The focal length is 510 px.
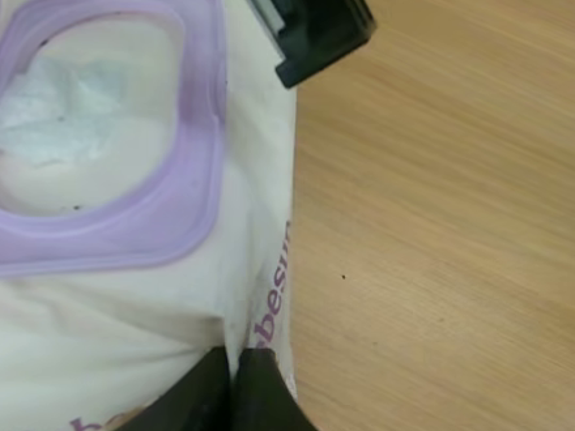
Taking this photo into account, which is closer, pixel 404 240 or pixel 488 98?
pixel 404 240

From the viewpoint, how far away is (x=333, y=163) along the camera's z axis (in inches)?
9.67

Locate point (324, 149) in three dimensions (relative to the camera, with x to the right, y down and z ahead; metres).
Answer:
(0.018, -0.032, 0.250)

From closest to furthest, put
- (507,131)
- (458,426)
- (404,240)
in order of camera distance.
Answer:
(458,426) → (404,240) → (507,131)

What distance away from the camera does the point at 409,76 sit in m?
0.294

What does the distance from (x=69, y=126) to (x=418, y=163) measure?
0.534 ft

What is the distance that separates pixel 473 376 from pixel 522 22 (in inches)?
10.33

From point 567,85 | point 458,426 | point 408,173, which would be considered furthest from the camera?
point 567,85

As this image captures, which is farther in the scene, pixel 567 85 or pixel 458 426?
pixel 567 85

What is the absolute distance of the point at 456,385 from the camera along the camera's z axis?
0.634 ft

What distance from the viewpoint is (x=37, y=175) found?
204 millimetres

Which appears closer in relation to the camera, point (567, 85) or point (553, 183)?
point (553, 183)

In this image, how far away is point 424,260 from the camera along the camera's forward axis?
0.734ft

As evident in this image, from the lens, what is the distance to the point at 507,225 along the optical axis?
244 mm

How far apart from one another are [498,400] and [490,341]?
0.024 metres

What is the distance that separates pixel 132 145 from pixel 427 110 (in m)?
0.159

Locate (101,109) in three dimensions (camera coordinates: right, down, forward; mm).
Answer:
(-80, -45, 220)

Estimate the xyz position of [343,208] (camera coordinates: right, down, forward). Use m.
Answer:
(0.025, -0.003, 0.232)

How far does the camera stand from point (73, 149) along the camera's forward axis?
0.692 ft

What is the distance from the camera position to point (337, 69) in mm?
285

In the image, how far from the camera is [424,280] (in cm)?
21.8

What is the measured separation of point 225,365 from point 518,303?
0.522 ft

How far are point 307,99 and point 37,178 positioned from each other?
13.4cm
